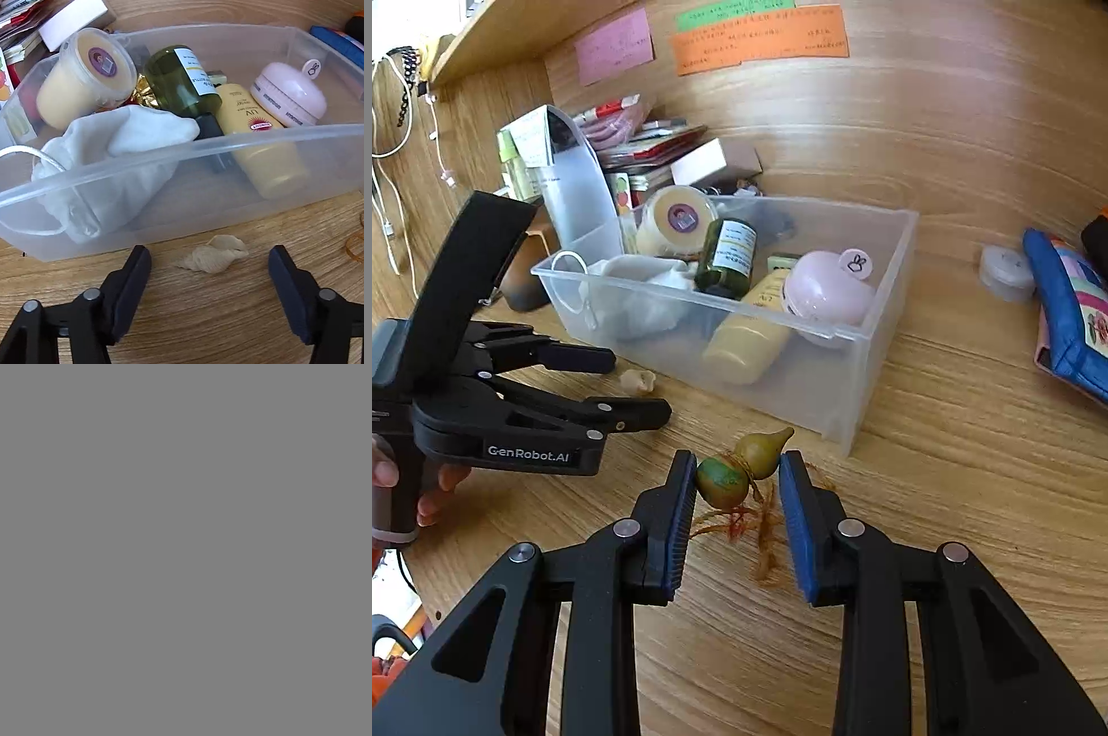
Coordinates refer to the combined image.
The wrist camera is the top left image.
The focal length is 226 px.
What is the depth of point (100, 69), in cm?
12.3
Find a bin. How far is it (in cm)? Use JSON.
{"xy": [284, 135], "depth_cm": 7.2}
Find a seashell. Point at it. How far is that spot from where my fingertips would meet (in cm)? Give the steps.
Where the fingertips would meet: at (209, 252), depth ≈ 13.1 cm
Seashell: at (213, 258), depth ≈ 11.5 cm
Ahead = object depth - fingertip depth = 11.5 - 13.1 = -1.6 cm
Right of the fingertips ≈ 0.2 cm
Down from the fingertips ≈ -0.1 cm
Distance = √(ahead² + right² + down²) = √((-1.6)² + 0.2² + (-0.1)²) = 1.6 cm
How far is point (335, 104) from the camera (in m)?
0.158
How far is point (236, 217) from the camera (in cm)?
12.5
